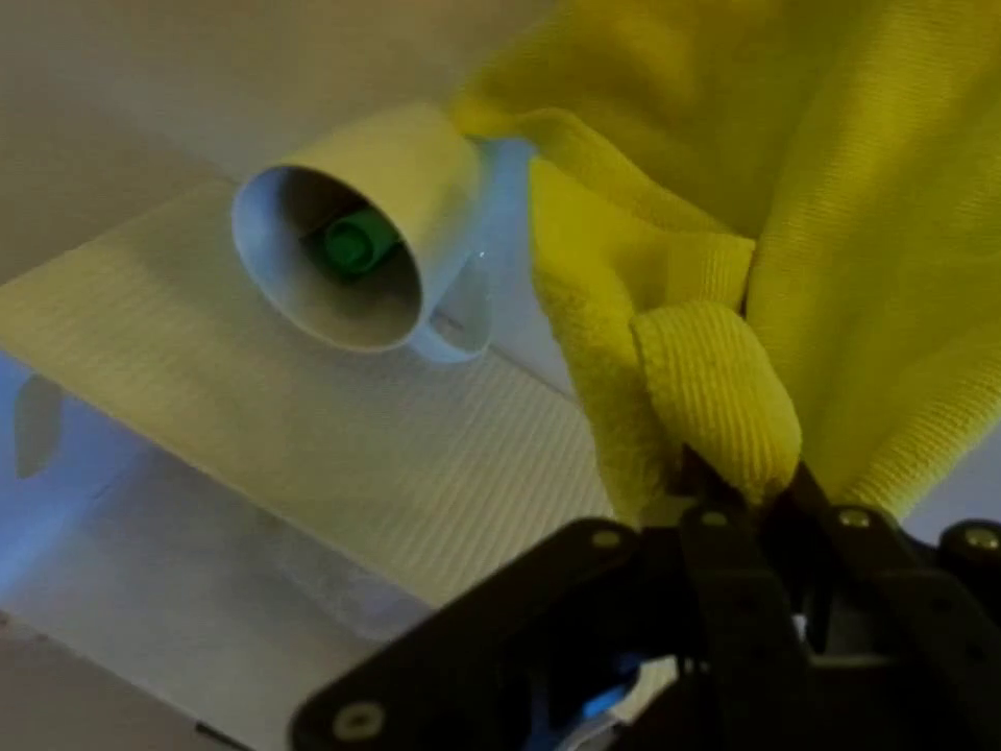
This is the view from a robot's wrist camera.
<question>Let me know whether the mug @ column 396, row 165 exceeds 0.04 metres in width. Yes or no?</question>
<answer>Yes</answer>
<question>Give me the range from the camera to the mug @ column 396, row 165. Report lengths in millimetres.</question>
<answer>283</answer>
